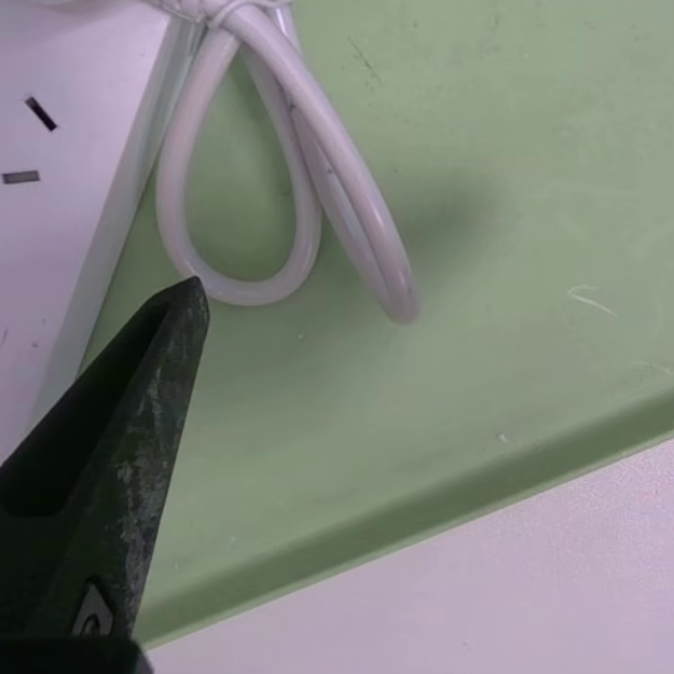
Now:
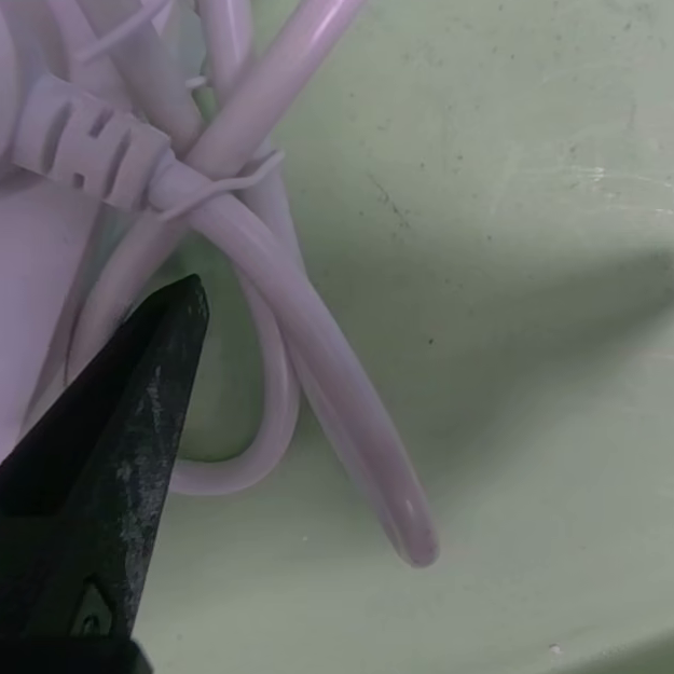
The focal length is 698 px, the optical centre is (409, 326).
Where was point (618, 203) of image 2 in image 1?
[533, 60]
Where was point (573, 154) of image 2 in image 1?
[497, 22]
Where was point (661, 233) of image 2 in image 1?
[566, 86]
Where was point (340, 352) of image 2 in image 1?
[331, 118]
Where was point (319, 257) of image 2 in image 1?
hidden
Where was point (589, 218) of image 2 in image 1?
[511, 72]
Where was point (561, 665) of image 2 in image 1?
[508, 450]
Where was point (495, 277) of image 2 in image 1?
[443, 117]
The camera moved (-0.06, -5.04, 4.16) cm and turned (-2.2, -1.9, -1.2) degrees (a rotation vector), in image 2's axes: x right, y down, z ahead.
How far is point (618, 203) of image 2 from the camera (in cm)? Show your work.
Same point in image 1: (533, 60)
Lens distortion: small
With the camera's turn undone = (533, 60) rotated by (2.2, 1.9, 1.2) degrees = (565, 30)
Disparity in y = 30 - 203 = -173 px
Pixels from centre = 30 - 326 = -296 px
Depth = (focal length * move down - pixels from centre * move ahead) / disparity = (698 * (-5.04) - (-296) * 4.16) / (-173) = (-3517.92 - (-1231.36)) / (-173) = -2286.56 / (-173) = 13.2 cm
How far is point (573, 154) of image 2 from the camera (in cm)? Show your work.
Same point in image 1: (497, 22)
Lens distortion: small
With the camera's turn undone = (497, 22) rotated by (2.2, 1.9, 1.2) degrees = (529, -10)
Disparity in y = -10 - 154 = -164 px
Pixels from centre = -10 - 326 = -336 px
Depth = (focal length * move down - pixels from centre * move ahead) / disparity = (698 * (-5.04) - (-336) * 4.16) / (-164) = (-3517.92 - (-1397.76)) / (-164) = -2120.16 / (-164) = 12.9 cm
